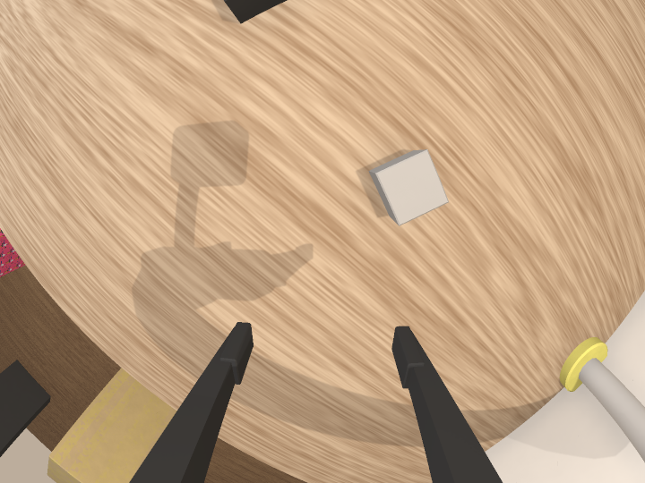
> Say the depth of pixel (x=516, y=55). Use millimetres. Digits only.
218
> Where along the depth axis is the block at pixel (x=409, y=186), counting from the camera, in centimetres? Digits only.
22
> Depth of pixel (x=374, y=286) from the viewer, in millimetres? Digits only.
286
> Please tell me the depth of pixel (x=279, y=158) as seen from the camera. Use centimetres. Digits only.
26
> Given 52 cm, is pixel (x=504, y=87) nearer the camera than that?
yes
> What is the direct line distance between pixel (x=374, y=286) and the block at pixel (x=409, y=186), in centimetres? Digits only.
11
